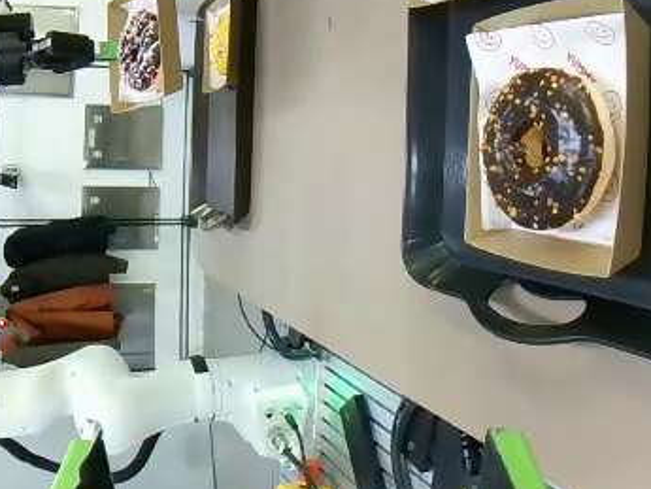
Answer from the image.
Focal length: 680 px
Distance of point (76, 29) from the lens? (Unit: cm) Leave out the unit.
416.8

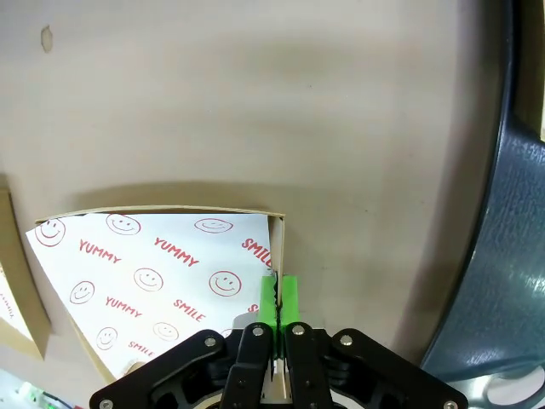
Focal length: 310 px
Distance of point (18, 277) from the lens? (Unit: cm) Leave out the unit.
16.2

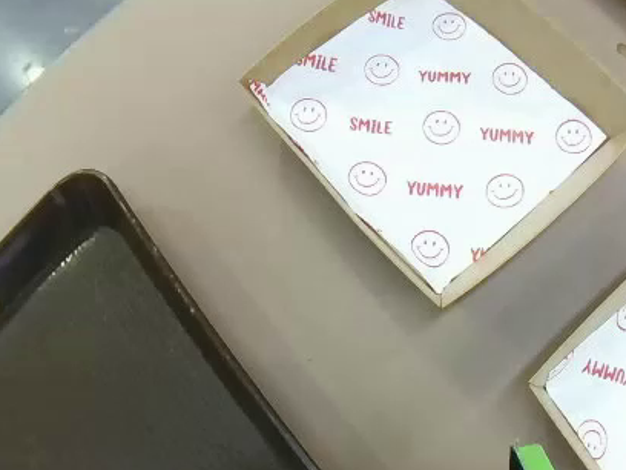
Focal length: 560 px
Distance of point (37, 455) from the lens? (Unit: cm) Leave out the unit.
25.6

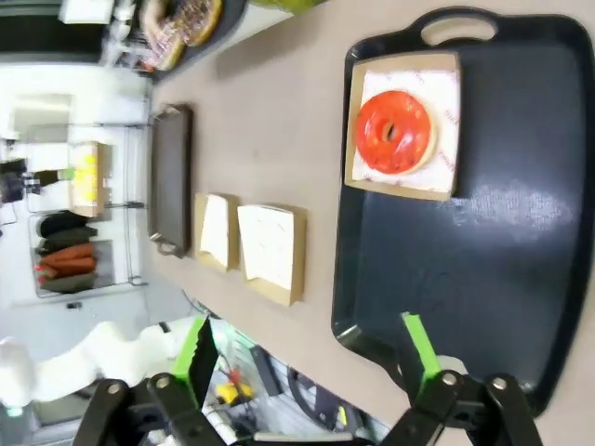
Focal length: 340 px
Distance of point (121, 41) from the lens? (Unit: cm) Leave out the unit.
225.1

